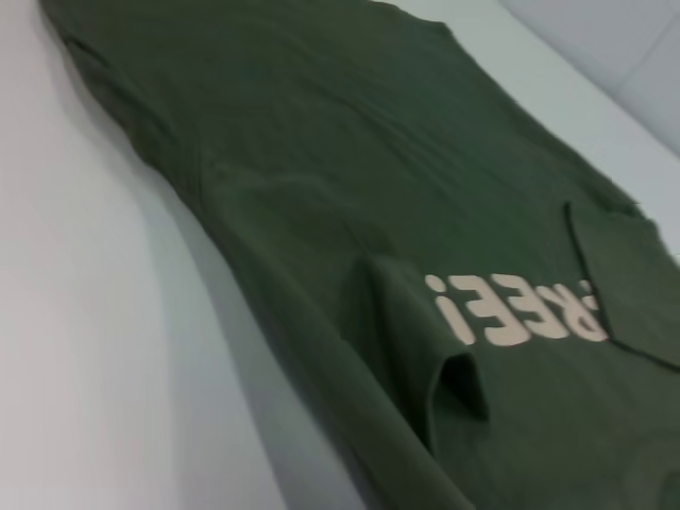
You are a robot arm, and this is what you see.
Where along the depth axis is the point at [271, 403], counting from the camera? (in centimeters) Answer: Approx. 26.6 cm.
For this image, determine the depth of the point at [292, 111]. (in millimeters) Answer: Approx. 467 mm.
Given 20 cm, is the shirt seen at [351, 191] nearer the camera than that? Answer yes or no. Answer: No.
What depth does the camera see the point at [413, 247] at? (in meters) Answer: Approx. 0.400 m.
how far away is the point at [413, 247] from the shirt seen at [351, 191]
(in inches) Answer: Approx. 2.1 in.
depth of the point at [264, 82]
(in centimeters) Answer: Approx. 48.2 cm.
